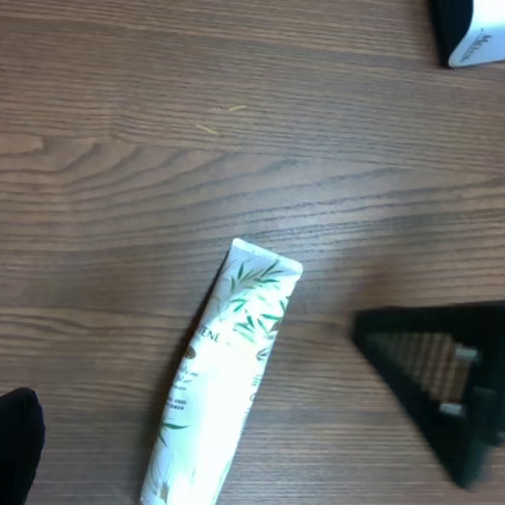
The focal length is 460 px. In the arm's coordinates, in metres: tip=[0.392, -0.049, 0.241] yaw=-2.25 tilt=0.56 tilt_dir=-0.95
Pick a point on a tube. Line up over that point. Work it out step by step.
Tube: at (233, 341)
Going straight down, the gripper lands at: (223, 330)
Gap right in the image ≈ 0.006 m
Gap up in the image ≈ -0.008 m
Image right, in the arm's axes = (cos(yaw), sin(yaw)) = (cos(-2.25), sin(-2.25)) = (-0.628, -0.778)
Image up, in the arm's axes = (-sin(yaw), cos(yaw)) = (0.778, -0.628)
Move = gap right * image right + gap up * image up = 0.006 * (-0.628, -0.778) + (-0.008) * (0.778, -0.628) = (-0.010, 0.000) m
New position = tip + move = (0.392, -0.049) + (-0.010, 0.000) = (0.382, -0.049) m
Distance to move = sqrt((-0.010)^2 + 0.000^2) = 0.010 m
Lined up already (within 0.02 m)? 0.010 < 0.02, so yes
